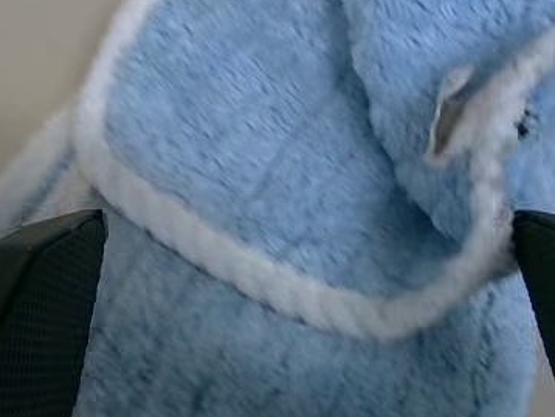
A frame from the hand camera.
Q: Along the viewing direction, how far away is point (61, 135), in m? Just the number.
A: 0.124
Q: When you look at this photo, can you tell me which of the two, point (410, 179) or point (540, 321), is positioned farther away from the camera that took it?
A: point (410, 179)
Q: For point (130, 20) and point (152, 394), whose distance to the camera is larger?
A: point (130, 20)
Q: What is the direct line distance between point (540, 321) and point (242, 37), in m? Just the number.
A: 0.086
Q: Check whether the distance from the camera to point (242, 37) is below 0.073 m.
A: No.
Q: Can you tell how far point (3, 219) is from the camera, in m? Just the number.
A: 0.116
